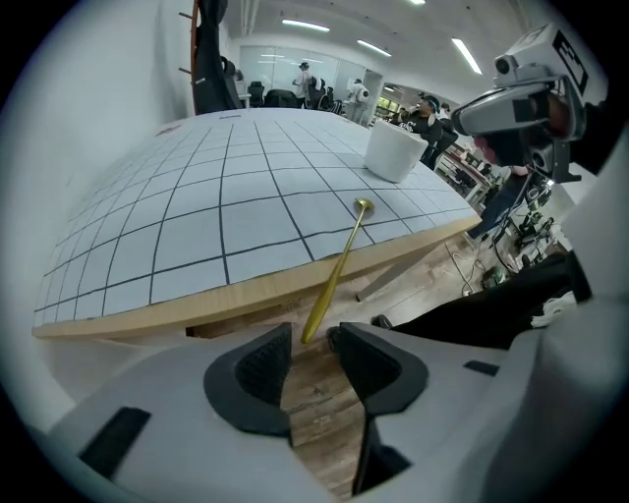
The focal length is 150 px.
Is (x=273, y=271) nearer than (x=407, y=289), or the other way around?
(x=273, y=271)

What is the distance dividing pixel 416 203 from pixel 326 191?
0.517 ft

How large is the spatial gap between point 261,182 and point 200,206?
8.0cm

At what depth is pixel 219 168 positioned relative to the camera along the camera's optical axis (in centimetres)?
18.5

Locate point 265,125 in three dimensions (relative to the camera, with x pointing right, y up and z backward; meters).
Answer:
(-0.147, 0.378, -0.352)

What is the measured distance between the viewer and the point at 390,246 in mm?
148

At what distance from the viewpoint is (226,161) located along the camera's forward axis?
198 millimetres

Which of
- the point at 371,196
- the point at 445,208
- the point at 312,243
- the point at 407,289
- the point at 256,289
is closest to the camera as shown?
the point at 256,289

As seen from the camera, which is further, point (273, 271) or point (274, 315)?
point (274, 315)

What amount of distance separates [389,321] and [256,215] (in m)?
1.01

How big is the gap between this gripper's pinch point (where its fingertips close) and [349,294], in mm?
858

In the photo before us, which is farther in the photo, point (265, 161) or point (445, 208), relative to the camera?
point (445, 208)

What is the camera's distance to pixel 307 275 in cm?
11.6

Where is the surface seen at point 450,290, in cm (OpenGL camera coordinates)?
(123.8, -35.6, -105.8)

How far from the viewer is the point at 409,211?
0.20 m

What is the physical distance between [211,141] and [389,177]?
382 millimetres

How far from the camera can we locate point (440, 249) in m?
1.35

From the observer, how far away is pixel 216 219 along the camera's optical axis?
131mm

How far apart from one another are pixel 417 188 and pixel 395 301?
895mm

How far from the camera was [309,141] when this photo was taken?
0.29 metres

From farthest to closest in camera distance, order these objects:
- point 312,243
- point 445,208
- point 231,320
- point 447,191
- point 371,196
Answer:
point 231,320 → point 447,191 → point 445,208 → point 371,196 → point 312,243

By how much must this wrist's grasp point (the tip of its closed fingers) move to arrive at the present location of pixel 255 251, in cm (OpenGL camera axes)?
(-5.8, 5.3, -0.8)

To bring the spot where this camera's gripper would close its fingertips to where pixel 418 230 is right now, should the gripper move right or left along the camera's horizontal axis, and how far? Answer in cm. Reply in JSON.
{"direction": "right", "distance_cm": 12.9}

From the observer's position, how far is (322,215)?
0.16 meters

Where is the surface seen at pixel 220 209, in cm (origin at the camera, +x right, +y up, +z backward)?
(-10.0, 4.4, -13.9)

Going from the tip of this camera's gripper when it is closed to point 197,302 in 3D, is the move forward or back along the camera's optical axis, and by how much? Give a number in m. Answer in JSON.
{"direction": "back", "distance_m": 0.021}

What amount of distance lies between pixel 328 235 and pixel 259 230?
0.212ft
